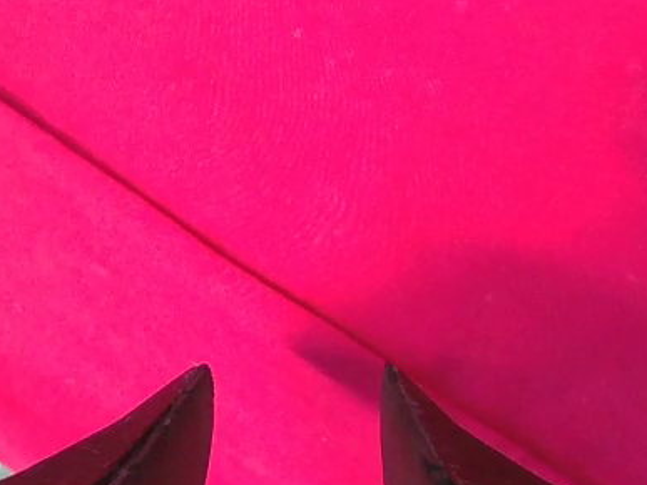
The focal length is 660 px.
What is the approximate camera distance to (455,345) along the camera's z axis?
0.468 ft

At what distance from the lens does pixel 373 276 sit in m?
0.146

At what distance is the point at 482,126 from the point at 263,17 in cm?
5.2

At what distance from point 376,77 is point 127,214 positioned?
0.073 m

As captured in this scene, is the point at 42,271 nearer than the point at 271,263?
No

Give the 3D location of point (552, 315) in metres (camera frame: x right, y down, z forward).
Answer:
(0.046, 0.015, 0.133)

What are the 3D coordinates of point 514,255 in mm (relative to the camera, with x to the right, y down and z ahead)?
(38, 3, 133)

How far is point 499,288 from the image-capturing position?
13.6cm

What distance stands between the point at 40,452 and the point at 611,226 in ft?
0.589

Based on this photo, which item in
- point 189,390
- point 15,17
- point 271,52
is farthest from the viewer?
point 15,17

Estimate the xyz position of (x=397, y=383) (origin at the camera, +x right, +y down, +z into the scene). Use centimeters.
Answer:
(1.4, 2.8, 12.7)

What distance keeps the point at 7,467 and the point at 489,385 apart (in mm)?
168

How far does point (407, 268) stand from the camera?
0.143m

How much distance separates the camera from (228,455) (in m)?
0.175

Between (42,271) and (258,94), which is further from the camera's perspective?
(42,271)

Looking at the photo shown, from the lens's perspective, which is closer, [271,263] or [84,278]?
[271,263]

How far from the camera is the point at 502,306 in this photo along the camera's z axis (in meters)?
0.136

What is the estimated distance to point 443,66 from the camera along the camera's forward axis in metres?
0.132

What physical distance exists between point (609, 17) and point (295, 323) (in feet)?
0.297

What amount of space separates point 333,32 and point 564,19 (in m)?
0.045

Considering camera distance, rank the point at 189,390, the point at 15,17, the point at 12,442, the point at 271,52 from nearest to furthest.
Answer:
the point at 189,390 < the point at 271,52 < the point at 15,17 < the point at 12,442

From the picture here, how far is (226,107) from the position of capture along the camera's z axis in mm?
151

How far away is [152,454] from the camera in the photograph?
0.310ft
